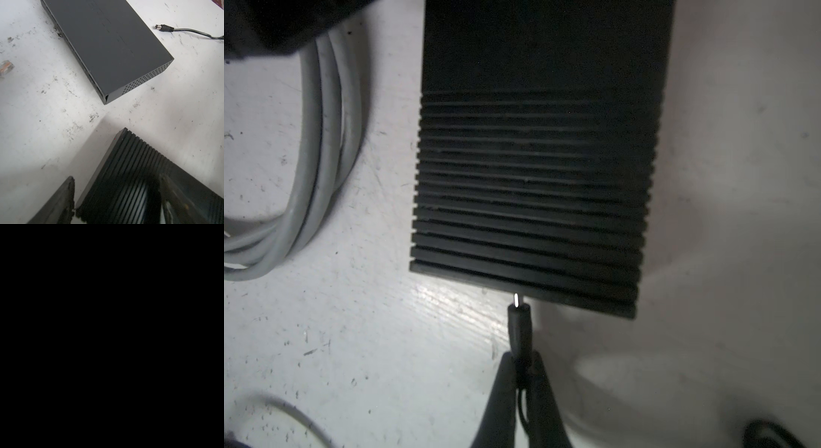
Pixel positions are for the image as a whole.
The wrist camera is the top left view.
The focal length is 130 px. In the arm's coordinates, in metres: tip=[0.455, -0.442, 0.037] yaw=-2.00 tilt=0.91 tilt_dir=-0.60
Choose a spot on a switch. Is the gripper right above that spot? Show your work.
Switch: pixel (131, 165)
Spot straight below the gripper: (115, 182)
Error right in the picture ≈ 0.012 m
Error up in the picture ≈ 0.011 m
Picture right, in the arm's axes = (cos(yaw), sin(yaw)) = (cos(-2.00), sin(-2.00)) = (-0.416, -0.909)
Picture up, in the arm's axes = (-sin(yaw), cos(yaw)) = (0.909, -0.416)
Move = error right × picture right + error up × picture up = 0.012 × (-0.416, -0.909) + 0.011 × (0.909, -0.416) = (0.005, -0.015) m
New position = tip + move = (0.455, -0.442) + (0.005, -0.015) = (0.460, -0.457) m
Length of the move = √(0.005² + (-0.015)²) = 0.016 m
Lined up (within 0.02 m)? 0.016 < 0.02, so yes
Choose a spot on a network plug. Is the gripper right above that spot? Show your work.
Network plug: pixel (5, 66)
Spot straight below the gripper: (115, 182)
Error right in the picture ≈ -0.104 m
Error up in the picture ≈ 0.092 m
Picture right, in the arm's axes = (cos(yaw), sin(yaw)) = (cos(-2.00), sin(-2.00)) = (-0.416, -0.909)
Picture up, in the arm's axes = (-sin(yaw), cos(yaw)) = (0.909, -0.416)
Move = error right × picture right + error up × picture up = -0.104 × (-0.416, -0.909) + 0.092 × (0.909, -0.416) = (0.127, 0.056) m
New position = tip + move = (0.455, -0.442) + (0.127, 0.056) = (0.582, -0.386) m
Length of the move = √(0.127² + 0.056²) = 0.139 m
Lined up (within 0.02 m)? 0.139 ≥ 0.02, so no
